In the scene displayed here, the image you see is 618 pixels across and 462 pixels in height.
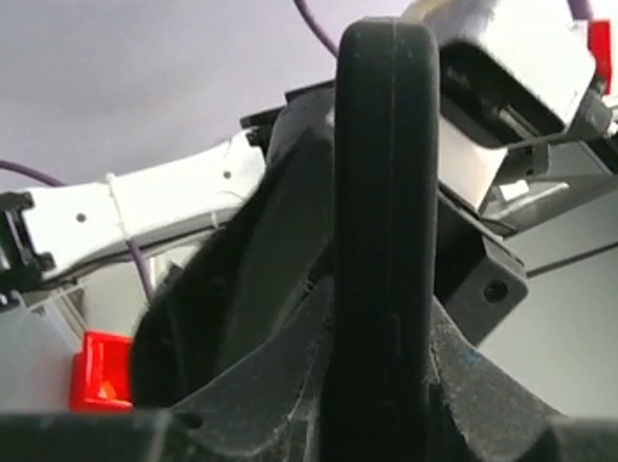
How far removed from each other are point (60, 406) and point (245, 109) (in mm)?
432

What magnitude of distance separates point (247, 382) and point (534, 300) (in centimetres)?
329.8

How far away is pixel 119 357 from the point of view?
98.5 centimetres

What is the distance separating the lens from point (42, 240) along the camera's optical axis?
0.511 metres

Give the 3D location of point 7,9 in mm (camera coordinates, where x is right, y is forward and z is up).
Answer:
(-292, 694, 217)

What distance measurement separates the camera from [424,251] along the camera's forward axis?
9.0 cm

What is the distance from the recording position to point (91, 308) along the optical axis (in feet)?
3.890

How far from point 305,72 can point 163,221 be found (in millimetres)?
335

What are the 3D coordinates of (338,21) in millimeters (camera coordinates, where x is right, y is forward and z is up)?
(34, 769, 236)

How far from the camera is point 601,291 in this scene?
3147mm

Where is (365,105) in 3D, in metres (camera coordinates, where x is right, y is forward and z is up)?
(0.007, 0.089, 0.016)

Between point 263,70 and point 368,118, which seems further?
point 263,70

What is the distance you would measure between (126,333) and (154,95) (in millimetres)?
544

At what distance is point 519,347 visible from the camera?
119.68 inches

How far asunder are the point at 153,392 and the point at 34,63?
618 mm

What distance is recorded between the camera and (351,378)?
0.300ft

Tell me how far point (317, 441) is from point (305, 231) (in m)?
0.109

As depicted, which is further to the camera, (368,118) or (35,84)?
(35,84)

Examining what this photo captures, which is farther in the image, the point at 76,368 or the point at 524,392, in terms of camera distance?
the point at 76,368

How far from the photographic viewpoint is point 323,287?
13.6cm

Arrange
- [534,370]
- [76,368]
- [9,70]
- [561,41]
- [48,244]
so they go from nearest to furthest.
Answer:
[561,41]
[48,244]
[9,70]
[76,368]
[534,370]

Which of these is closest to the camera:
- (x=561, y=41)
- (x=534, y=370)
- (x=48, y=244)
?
(x=561, y=41)

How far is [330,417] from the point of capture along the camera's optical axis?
0.301 feet
